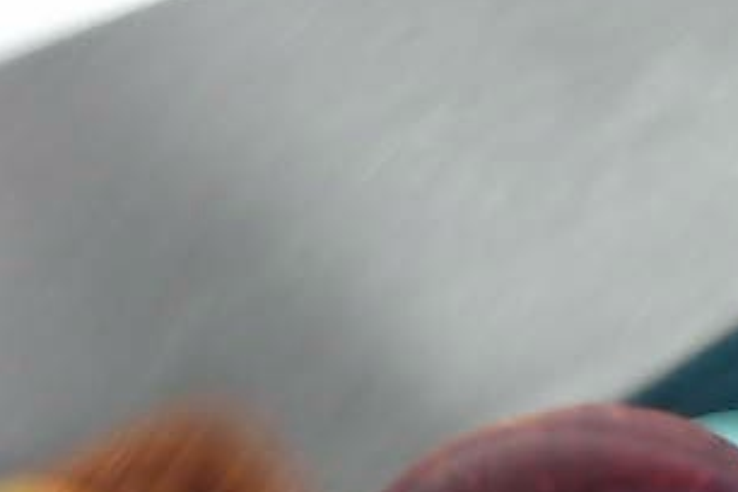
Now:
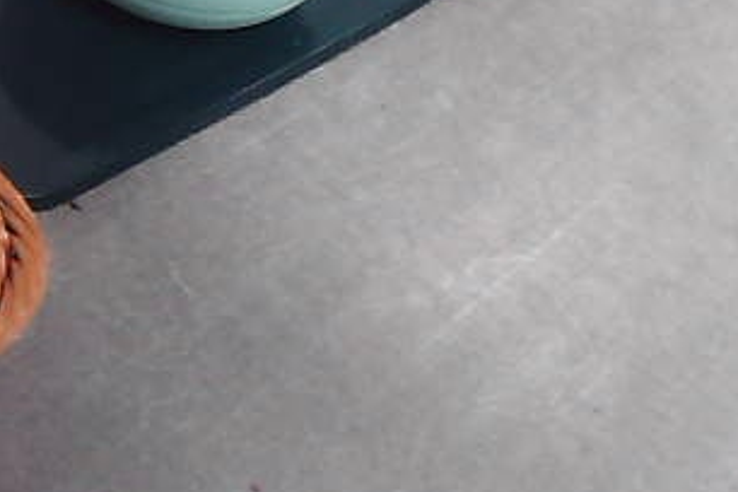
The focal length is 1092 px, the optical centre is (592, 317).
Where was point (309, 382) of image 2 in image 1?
out of view
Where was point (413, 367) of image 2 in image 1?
out of view
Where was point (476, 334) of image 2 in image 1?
out of view
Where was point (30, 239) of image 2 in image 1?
out of view
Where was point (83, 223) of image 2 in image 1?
out of view
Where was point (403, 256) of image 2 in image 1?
out of view
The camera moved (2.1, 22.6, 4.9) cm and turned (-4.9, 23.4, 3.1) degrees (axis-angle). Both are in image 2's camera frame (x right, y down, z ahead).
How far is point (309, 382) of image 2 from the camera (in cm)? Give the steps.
Same point in image 1: out of view, so can't triangulate
Depth by eye ~ 36.1 cm
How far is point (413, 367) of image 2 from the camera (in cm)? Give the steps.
Same point in image 1: out of view, so can't triangulate
Depth by eye ~ 37.9 cm
